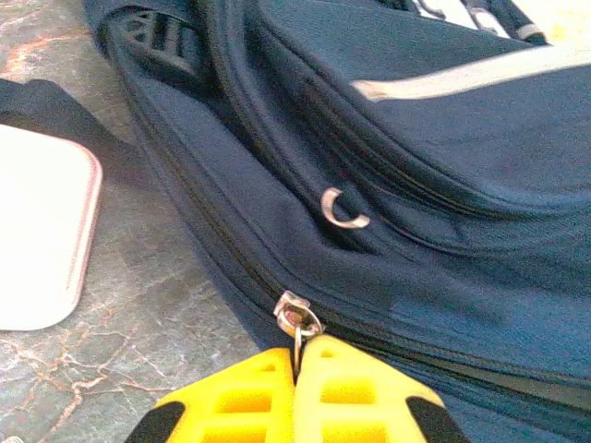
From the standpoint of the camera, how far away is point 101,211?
0.20 m

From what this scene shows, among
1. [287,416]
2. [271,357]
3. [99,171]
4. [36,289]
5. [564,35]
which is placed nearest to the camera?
[287,416]

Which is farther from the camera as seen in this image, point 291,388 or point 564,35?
point 564,35

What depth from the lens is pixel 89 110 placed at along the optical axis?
0.21m

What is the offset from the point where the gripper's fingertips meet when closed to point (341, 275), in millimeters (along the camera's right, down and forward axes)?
(13, -20, 7)

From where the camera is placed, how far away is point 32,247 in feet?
0.51

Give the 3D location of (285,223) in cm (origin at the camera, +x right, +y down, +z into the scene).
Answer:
(-0.1, 0.0, 10.3)

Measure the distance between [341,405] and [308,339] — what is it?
2.6 cm

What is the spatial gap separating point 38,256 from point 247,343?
116mm

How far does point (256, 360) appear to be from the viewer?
0.08 m

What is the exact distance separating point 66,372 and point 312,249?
14.7 cm

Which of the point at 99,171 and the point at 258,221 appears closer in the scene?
the point at 258,221

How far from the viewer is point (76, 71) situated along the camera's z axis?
0.715ft

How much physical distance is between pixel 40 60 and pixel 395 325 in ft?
0.79

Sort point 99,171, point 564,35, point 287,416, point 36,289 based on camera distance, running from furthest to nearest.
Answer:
1. point 564,35
2. point 99,171
3. point 36,289
4. point 287,416

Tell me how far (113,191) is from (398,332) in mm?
174

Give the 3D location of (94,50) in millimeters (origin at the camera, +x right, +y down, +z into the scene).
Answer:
(-124, -109, 227)

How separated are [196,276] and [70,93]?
0.13m

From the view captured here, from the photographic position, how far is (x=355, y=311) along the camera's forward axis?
10.1cm

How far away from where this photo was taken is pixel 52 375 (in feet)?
0.55

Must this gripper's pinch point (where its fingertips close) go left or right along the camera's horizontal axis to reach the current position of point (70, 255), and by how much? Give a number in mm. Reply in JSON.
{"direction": "left", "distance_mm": 100}

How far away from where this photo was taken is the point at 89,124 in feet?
0.68

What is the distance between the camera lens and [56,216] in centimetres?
16.3

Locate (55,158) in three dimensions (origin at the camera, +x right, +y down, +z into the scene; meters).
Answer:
(-0.111, -0.030, 0.170)

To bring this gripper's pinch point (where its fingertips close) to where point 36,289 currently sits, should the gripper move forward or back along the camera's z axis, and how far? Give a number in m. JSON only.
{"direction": "forward", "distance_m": 0.061}

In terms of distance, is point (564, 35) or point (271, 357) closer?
point (271, 357)

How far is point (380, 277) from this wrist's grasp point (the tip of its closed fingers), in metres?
0.03
